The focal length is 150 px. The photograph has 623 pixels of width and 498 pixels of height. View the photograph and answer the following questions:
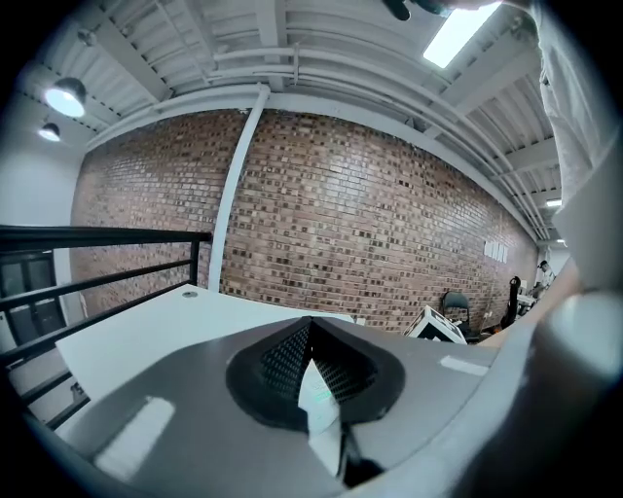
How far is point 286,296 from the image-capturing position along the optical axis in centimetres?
129.1

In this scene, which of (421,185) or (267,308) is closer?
(267,308)

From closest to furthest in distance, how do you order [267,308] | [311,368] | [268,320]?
[311,368] → [268,320] → [267,308]

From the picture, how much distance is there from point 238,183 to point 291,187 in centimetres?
50.9

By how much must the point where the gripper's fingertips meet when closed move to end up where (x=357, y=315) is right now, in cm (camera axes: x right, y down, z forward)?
(43.7, 63.7, 123.9)

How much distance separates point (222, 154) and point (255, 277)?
1273 mm

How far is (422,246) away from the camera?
4.500 ft

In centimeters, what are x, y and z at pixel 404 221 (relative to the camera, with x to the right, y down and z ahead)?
(92.9, -25.5, 134.5)

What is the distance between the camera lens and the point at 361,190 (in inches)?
51.30

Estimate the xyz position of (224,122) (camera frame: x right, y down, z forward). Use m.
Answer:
(-0.965, -1.360, 1.172)

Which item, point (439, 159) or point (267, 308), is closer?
point (267, 308)

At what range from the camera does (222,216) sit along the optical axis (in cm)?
106.0

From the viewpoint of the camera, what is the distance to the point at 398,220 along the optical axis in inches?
52.75

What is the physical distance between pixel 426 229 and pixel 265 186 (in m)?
1.72

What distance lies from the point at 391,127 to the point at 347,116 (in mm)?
536

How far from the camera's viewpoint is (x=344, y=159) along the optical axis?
128.0cm

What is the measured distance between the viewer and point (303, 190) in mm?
1268

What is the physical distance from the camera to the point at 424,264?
1.38m

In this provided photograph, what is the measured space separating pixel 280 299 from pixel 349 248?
0.79m

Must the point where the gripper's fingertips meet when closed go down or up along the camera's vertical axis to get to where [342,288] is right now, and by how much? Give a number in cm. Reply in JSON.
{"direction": "down", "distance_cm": 33.9}

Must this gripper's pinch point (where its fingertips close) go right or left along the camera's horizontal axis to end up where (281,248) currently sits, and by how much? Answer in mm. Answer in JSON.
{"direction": "left", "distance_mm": 281}

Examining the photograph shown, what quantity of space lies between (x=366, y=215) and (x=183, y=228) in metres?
1.81

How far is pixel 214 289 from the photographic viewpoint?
1.10 metres

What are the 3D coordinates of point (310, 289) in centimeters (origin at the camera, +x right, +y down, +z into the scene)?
(-2.6, 39.2, 130.3)

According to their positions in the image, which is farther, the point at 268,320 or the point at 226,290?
the point at 226,290

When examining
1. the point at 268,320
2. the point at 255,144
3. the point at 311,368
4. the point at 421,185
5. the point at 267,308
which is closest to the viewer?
the point at 311,368

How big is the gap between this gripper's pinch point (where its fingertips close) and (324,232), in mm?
1201
